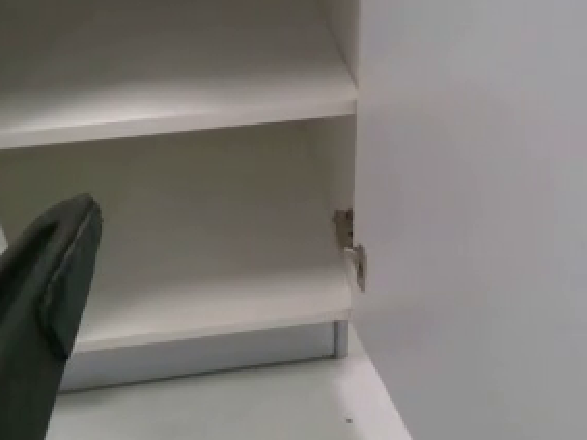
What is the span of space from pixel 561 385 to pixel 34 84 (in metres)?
0.57

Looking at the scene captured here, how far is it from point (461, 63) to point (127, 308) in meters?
0.55

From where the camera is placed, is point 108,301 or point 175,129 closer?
point 175,129

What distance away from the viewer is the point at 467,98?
1.393 ft

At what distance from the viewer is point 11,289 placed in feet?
0.33

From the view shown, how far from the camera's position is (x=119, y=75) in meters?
0.70

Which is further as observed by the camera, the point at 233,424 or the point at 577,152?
the point at 233,424

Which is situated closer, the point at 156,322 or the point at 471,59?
the point at 471,59

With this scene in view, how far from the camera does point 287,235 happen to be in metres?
0.90

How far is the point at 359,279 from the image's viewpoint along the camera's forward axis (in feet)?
2.45

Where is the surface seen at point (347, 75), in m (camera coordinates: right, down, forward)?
(0.053, -0.146, 0.686)

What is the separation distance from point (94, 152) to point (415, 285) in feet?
2.01

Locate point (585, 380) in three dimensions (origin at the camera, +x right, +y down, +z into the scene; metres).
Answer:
(0.147, 0.082, 0.335)

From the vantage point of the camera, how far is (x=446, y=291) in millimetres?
514

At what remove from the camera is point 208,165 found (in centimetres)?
99.8

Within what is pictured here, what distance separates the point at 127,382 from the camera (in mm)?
896

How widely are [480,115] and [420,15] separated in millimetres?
108

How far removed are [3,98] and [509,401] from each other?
543mm

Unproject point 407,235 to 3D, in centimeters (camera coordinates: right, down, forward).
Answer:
(9.7, 1.4, 58.0)

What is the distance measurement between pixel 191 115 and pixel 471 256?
308mm

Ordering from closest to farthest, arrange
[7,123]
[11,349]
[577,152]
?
[11,349]
[577,152]
[7,123]

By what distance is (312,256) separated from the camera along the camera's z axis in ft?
2.86

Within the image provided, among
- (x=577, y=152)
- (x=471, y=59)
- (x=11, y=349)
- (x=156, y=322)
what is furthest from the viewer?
(x=156, y=322)
